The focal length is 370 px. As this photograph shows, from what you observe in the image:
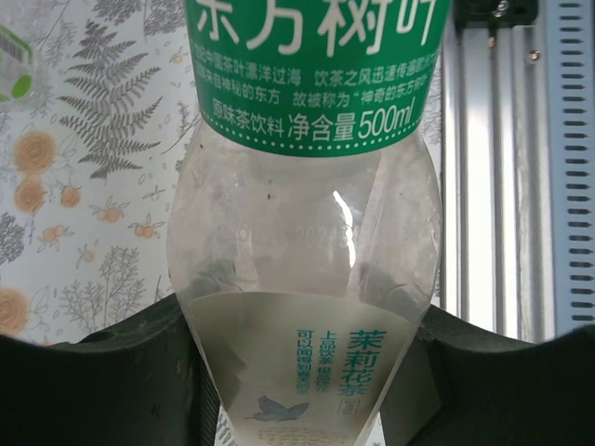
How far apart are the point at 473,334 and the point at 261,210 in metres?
0.051

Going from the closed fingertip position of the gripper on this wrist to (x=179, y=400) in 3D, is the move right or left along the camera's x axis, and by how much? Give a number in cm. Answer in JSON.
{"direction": "left", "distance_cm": 2.8}

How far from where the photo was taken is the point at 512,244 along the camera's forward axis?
1.003 ft

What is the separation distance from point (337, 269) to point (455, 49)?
343 mm

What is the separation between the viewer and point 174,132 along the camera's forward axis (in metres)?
0.331

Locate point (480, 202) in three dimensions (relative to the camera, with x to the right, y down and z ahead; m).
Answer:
(0.160, -0.019, 0.311)

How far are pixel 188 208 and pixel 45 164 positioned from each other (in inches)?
13.40

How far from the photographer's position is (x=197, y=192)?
6.9cm

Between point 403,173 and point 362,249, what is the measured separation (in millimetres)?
15

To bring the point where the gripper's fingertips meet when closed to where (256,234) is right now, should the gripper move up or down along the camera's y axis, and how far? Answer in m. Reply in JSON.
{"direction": "up", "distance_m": 0.017}

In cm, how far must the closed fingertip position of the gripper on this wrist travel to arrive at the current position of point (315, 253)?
8.9

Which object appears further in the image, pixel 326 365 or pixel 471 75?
pixel 471 75

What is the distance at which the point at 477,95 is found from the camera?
0.321m

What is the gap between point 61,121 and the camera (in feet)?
1.109

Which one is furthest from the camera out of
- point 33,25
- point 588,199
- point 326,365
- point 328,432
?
point 33,25

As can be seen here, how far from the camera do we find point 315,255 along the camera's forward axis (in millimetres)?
61

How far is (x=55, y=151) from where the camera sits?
0.335m

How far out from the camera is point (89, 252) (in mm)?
323

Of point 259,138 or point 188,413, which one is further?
point 188,413

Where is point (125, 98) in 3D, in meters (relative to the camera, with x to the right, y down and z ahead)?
(-0.158, -0.117, 0.337)

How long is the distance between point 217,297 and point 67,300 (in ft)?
1.036

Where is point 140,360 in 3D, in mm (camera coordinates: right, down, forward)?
(-27, 24, 64)

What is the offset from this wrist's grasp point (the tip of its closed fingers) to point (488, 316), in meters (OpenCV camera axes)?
(0.161, 0.058, 0.151)

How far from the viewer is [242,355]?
0.078 meters

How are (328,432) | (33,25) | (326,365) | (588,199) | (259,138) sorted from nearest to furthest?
(259,138) < (326,365) < (328,432) < (588,199) < (33,25)

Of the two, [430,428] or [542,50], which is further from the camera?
[542,50]

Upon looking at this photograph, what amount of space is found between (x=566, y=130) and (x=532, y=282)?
0.449 feet
